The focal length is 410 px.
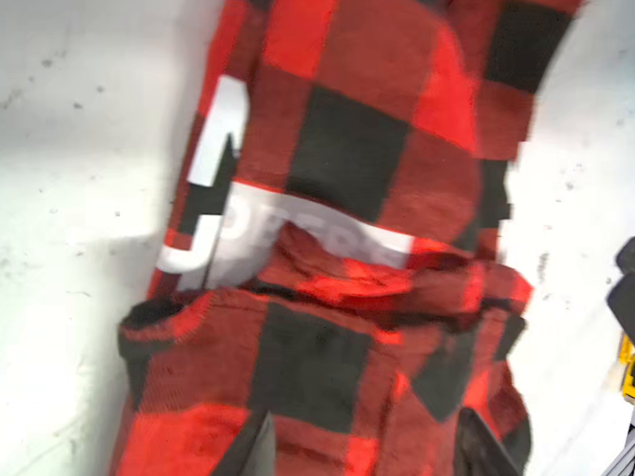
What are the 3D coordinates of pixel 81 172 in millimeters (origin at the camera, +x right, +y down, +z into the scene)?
(-70, -19, 133)

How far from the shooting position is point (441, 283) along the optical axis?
0.172 meters

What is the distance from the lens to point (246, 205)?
0.499ft

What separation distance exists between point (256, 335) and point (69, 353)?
0.190 ft

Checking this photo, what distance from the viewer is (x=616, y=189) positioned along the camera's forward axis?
34.8 centimetres

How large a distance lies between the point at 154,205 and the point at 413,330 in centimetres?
10.4

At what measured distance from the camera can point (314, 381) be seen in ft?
0.523

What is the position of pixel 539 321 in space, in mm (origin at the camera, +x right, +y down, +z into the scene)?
(184, 64, 327)

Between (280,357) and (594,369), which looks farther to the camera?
(594,369)

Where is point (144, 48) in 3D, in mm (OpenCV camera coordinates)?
(-52, -55, 131)

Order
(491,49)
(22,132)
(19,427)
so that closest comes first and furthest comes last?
1. (22,132)
2. (19,427)
3. (491,49)

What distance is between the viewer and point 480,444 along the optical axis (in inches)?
3.16

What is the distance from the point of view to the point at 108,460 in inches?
6.57

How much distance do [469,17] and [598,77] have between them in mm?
182

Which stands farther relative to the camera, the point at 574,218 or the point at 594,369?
the point at 594,369

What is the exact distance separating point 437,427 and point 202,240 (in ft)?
0.407

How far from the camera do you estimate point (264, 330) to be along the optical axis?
0.507 ft

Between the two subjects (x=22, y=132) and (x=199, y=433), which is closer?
(x=22, y=132)

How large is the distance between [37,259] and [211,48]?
0.258 ft

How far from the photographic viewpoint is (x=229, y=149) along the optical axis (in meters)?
0.140

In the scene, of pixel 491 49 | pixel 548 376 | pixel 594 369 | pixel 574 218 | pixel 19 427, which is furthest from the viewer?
pixel 594 369

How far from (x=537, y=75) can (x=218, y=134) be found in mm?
155

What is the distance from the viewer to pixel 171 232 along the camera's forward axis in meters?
0.144
